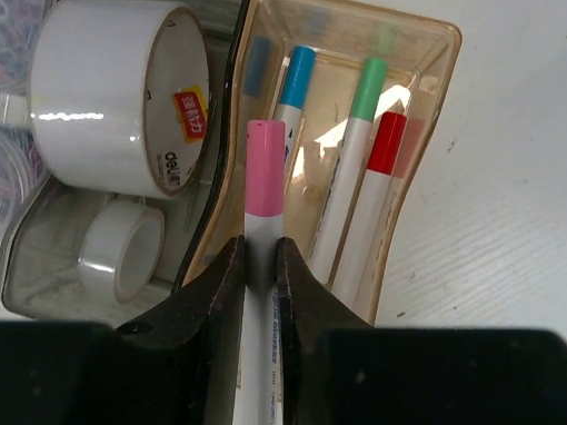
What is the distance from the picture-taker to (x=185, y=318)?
8.2cm

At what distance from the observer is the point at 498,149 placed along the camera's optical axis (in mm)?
218

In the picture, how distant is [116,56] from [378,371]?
0.156 meters

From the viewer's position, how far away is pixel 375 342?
3.4 cm

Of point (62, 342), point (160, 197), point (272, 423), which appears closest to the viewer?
point (62, 342)

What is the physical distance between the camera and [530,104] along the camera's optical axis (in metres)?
0.213

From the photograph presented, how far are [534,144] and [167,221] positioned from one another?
0.198m

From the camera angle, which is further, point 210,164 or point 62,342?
point 210,164

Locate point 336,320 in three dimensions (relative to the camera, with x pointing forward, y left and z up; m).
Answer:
(0.083, -0.010, -0.020)

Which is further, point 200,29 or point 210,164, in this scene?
point 210,164

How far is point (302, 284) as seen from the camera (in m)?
0.103

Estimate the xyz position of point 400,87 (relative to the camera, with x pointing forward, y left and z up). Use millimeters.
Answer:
(220, -60, 64)

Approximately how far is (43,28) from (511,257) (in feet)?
0.774

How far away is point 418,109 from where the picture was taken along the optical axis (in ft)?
0.698

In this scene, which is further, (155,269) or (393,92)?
(155,269)

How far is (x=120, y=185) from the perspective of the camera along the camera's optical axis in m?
0.180

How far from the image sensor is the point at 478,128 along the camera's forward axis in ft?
0.717

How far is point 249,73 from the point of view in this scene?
0.600 ft

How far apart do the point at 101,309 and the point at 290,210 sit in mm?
108

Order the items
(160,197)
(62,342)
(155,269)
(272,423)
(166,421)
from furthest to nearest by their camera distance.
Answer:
(155,269) → (160,197) → (272,423) → (166,421) → (62,342)

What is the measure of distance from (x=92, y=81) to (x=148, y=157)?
0.109 feet

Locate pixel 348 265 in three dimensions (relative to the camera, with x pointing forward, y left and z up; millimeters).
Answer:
(227, -34, -27)

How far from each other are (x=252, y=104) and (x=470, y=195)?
0.120 meters
